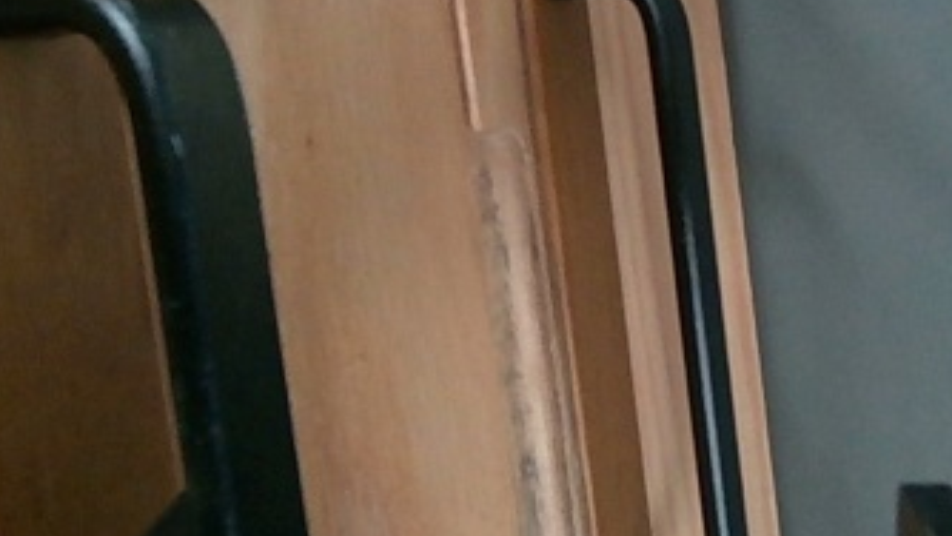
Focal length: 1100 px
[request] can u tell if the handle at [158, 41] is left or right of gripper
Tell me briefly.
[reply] I'm going with left.
